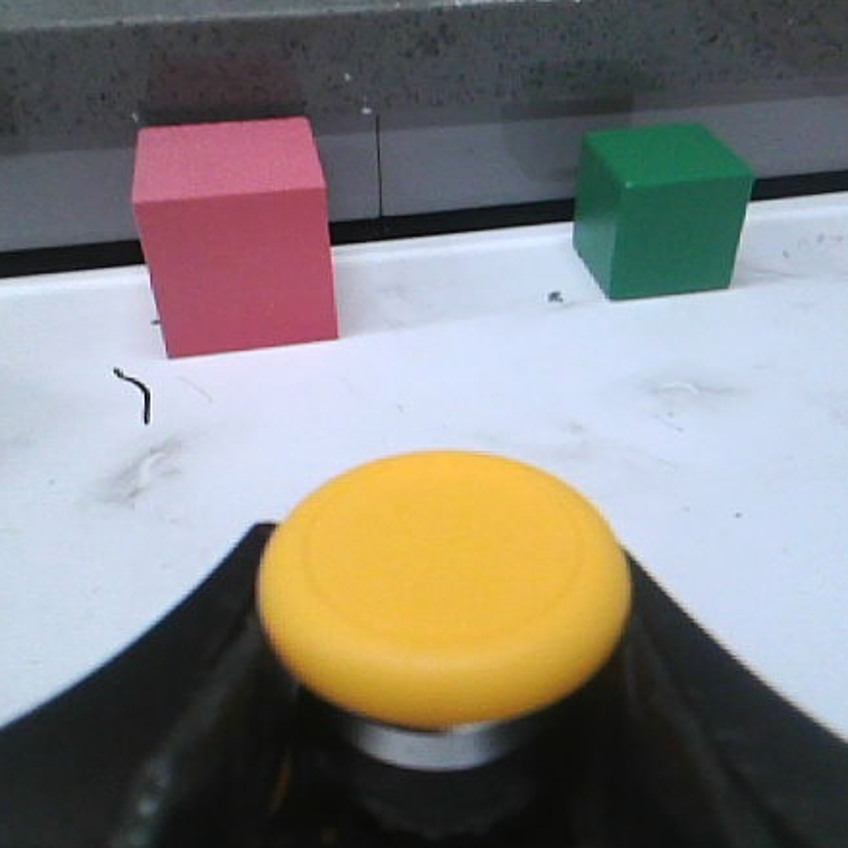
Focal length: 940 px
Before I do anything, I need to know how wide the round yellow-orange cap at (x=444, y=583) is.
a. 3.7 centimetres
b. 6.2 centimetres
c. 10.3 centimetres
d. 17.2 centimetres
a.
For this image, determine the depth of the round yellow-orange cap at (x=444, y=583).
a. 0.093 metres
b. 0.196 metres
a.
